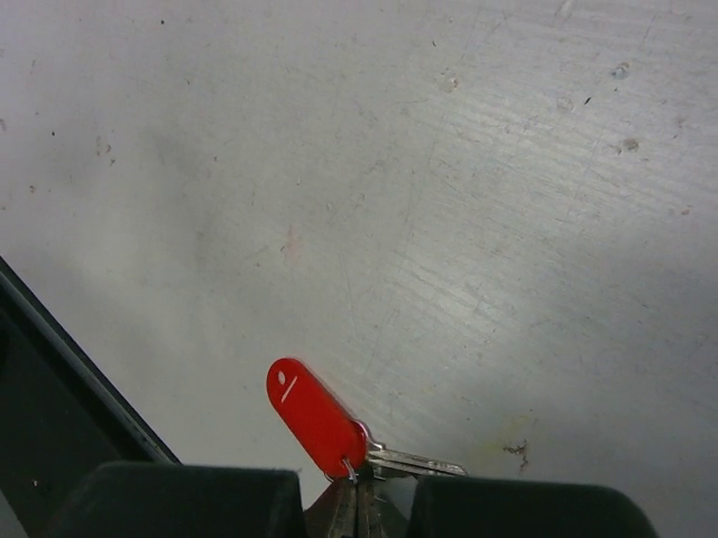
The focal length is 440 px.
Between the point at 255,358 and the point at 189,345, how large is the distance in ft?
0.143

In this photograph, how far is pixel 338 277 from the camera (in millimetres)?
144

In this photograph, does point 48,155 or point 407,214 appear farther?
point 48,155

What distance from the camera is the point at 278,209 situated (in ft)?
0.513

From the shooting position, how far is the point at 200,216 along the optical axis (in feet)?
0.600

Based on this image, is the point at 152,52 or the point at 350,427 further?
the point at 152,52

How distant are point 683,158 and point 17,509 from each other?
43.7 cm

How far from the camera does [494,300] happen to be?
0.115 meters

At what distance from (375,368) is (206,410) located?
0.095 meters

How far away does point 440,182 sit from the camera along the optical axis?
121mm

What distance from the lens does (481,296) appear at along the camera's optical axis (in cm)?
11.7

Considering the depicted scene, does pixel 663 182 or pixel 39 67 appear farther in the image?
pixel 39 67

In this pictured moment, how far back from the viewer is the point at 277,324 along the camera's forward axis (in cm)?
16.3

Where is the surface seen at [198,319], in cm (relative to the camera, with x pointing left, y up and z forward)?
(6.9, -2.3, 19.0)

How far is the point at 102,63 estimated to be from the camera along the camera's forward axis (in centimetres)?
21.5

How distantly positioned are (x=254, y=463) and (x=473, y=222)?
13.3cm

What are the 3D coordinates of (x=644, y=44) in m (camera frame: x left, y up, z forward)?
(-0.060, 0.047, 0.091)
